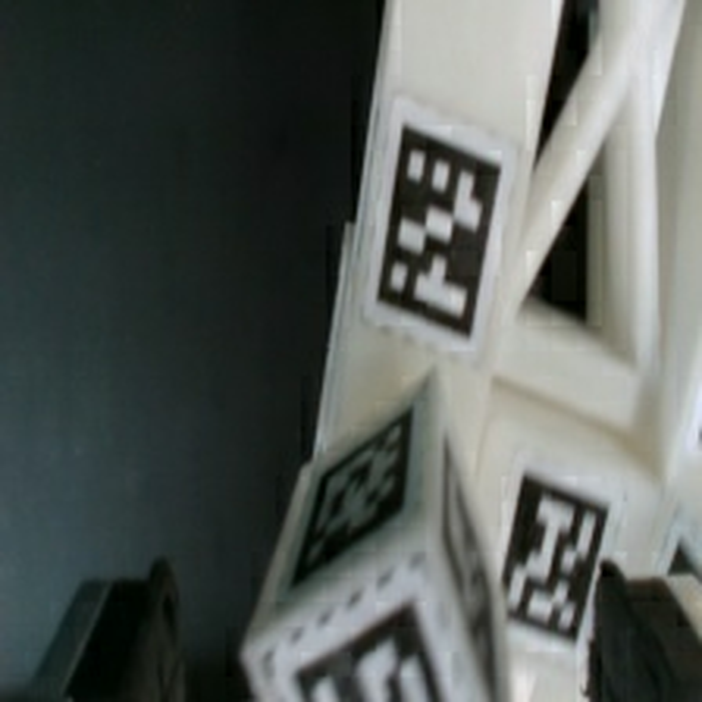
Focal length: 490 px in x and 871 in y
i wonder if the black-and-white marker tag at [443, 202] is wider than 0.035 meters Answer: No
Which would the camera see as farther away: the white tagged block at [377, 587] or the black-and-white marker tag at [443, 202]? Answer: black-and-white marker tag
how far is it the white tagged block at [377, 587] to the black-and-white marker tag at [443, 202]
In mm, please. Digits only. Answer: 47
